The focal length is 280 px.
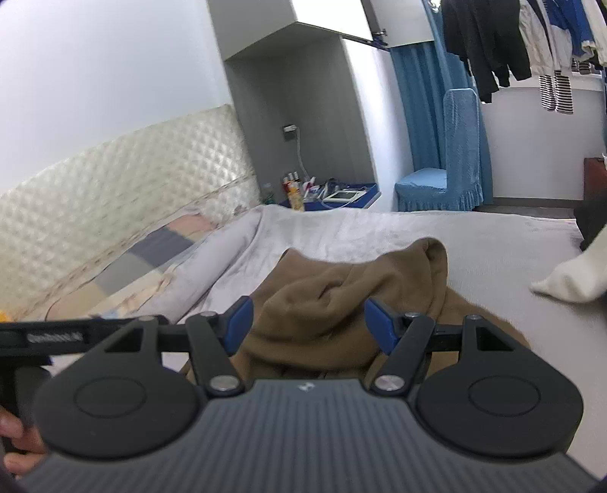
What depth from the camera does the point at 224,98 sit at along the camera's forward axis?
4.597 ft

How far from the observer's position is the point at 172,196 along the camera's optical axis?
42.62 inches

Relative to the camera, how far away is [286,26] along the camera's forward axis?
1.012 meters

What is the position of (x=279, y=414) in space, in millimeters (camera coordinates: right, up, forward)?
(-6, -35, 49)

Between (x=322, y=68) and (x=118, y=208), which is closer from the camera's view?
(x=118, y=208)

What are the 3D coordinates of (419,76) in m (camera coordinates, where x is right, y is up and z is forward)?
(0.938, 1.384, 1.956)

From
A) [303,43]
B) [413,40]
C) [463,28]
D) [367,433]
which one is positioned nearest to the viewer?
[367,433]

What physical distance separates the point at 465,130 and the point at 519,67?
558mm

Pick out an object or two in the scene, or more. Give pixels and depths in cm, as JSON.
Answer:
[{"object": "quilted headboard", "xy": [114, 197], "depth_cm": 86.8}, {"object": "blue-covered chair", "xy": [448, 175], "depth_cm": 146.9}, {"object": "cluttered nightstand", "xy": [334, 195], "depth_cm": 156.2}]

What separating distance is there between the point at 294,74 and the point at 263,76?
199 millimetres

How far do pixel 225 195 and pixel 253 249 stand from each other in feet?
1.752

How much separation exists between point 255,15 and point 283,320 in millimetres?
1391

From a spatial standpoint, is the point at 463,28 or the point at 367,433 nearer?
the point at 367,433

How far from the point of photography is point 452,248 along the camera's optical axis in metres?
0.600

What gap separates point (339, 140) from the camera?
64.77 inches

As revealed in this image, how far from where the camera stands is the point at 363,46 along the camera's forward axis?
1.541 metres

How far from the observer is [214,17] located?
3.757ft

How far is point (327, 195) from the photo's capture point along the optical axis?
1.586 meters
